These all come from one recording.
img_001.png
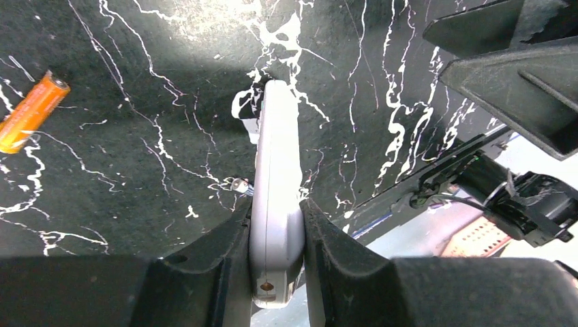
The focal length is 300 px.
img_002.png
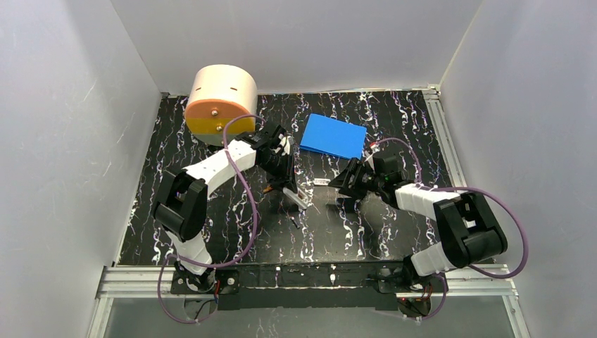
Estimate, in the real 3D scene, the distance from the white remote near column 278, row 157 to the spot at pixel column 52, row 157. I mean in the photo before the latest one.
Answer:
The distance is about 0.125 m.
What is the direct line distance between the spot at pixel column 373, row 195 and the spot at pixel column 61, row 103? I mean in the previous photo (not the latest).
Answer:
They're about 0.332 m apart.
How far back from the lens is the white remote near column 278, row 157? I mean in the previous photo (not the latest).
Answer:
Depth: 0.131 m.
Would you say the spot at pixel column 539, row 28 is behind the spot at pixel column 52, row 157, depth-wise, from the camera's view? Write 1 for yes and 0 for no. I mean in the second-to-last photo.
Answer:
1
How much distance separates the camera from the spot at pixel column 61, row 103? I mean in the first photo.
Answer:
It's roughly 0.144 m from the lens.
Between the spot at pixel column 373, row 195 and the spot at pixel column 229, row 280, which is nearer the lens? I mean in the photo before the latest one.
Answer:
Looks like the spot at pixel column 229, row 280.
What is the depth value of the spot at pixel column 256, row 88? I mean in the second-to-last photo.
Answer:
Somewhere near 0.195 m.
